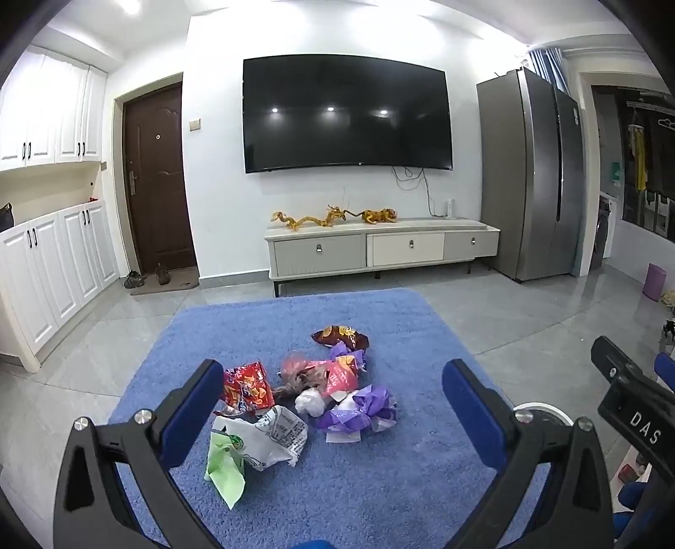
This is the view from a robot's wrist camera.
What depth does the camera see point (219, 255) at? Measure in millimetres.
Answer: 1813
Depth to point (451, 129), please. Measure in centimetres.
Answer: 172.2
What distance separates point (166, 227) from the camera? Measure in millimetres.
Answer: 2177
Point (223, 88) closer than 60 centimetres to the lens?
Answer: No
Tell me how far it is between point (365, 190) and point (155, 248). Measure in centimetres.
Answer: 216.8
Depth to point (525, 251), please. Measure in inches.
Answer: 62.2
